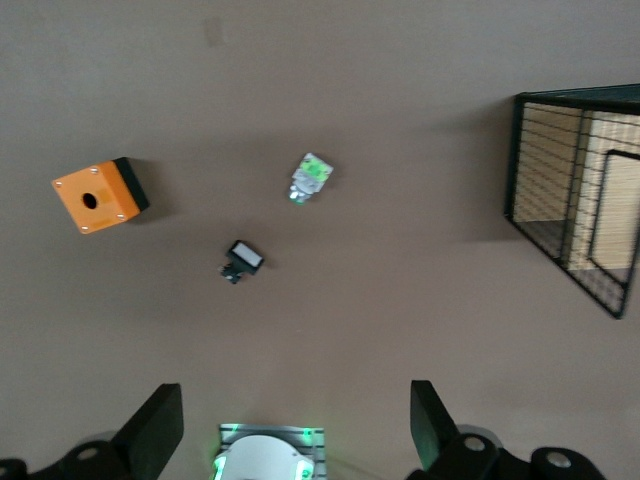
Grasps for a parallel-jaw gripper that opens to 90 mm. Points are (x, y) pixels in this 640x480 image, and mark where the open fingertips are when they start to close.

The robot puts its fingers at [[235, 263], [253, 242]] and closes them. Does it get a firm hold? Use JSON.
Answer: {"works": true}

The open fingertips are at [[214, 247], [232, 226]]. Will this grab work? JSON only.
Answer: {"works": false, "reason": "misses"}

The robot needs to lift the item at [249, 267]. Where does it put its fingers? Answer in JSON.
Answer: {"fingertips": [[226, 242], [264, 270]]}

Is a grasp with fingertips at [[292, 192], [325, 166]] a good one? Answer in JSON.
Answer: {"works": false, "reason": "too_narrow"}

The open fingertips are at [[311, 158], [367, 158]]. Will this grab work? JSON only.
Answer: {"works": false, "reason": "finger_hits_object"}

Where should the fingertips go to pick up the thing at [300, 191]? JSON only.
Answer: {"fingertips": [[290, 167], [327, 190]]}

